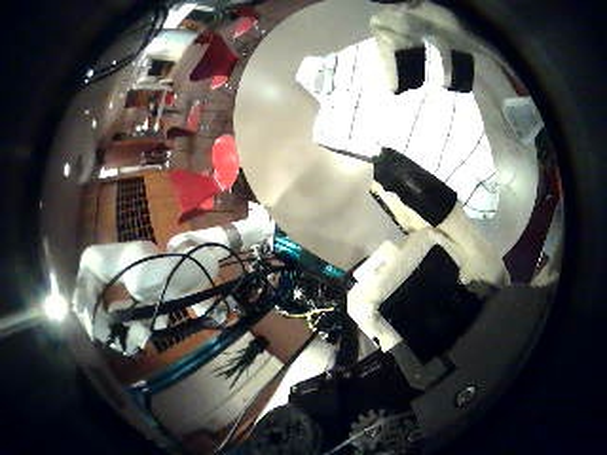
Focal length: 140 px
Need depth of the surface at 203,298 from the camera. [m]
0.214 m

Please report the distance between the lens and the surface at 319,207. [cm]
31.6 cm

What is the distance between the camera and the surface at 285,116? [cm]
30.6 cm

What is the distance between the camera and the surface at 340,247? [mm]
311 mm

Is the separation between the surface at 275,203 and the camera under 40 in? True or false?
true

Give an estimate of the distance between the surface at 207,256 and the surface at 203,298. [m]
0.098 m

